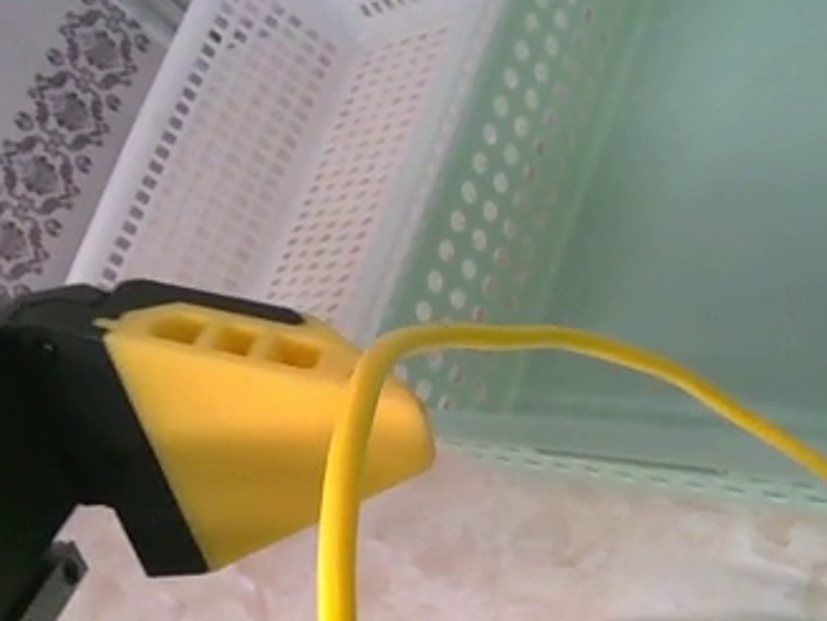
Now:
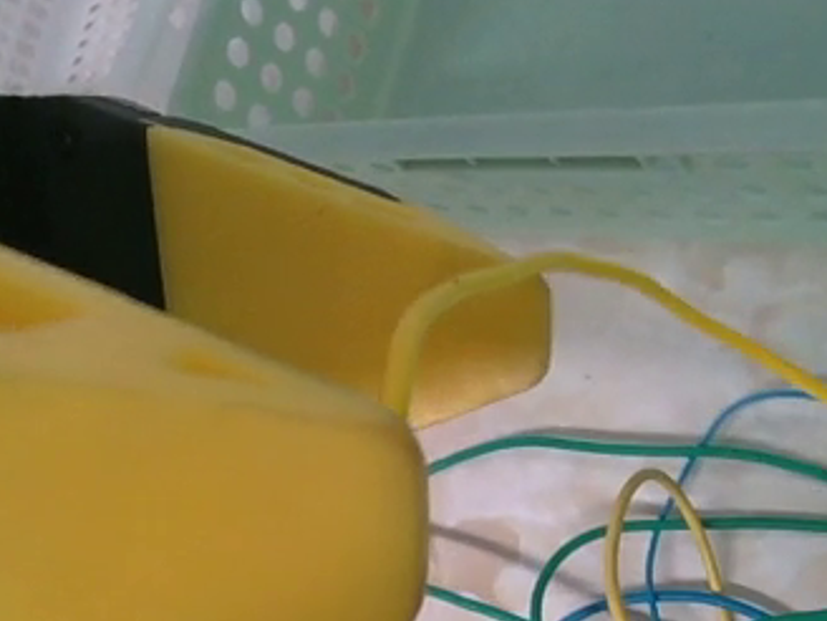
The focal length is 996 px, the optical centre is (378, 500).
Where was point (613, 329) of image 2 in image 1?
[700, 571]
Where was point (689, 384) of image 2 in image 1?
out of view
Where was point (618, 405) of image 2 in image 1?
out of view
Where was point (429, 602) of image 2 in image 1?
out of view
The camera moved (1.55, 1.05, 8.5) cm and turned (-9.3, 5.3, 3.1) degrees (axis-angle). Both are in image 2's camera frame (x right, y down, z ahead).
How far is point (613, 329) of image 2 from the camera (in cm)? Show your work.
In image 1: (700, 571)
Lens distortion: small
Corrected for the turn = (700, 571) rotated by (9.3, -5.3, -3.1) degrees = (601, 394)
Parallax in y = 394 − 329 = 65 px
Pixels from centre = 394 − 500 = -106 px
Depth = (focal length × move down − pixels from centre × move ahead) / parallax = (996 × 1.05 − (-106) × 8.5) / 65 = (1045.8 − (-901)) / 65 = 1946.8 / 65 = 30.0 cm
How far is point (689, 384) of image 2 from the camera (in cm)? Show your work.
In image 1: out of view, so can't triangulate
Depth ≈ 27.7 cm
